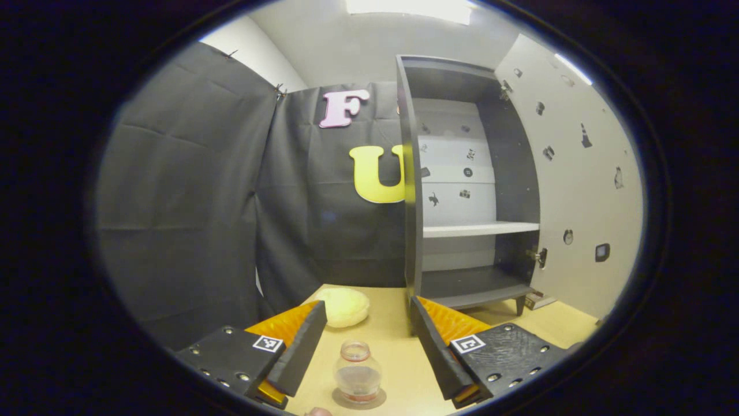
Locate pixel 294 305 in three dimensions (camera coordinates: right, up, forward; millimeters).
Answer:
(-383, -562, 778)

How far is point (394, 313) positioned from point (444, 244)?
0.336m

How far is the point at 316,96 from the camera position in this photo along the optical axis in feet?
2.965

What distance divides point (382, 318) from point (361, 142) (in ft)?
2.867

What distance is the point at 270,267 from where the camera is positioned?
794 mm

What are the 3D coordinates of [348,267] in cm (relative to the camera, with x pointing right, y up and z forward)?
(-9.5, -30.4, 81.2)

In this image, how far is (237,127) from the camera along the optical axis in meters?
0.666

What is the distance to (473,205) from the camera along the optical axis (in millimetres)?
655

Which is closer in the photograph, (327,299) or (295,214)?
(327,299)

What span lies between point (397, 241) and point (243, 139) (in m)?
0.949

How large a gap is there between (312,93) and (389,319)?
4.472 feet

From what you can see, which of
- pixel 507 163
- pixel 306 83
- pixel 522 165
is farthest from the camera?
pixel 306 83

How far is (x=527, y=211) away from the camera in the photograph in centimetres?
41.9

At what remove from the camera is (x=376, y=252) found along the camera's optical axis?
0.799m

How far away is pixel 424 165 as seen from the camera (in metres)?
0.688

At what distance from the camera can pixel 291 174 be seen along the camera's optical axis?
827 millimetres

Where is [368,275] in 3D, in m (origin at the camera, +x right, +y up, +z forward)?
(-0.001, -0.342, 0.803)

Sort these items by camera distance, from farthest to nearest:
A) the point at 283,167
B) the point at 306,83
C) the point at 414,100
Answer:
1. the point at 306,83
2. the point at 283,167
3. the point at 414,100

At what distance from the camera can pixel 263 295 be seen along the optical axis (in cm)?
76.3

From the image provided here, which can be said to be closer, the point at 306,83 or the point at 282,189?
the point at 282,189

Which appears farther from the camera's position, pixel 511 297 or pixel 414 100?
pixel 414 100

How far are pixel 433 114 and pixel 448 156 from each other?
0.780 ft

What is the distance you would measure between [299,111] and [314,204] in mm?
646
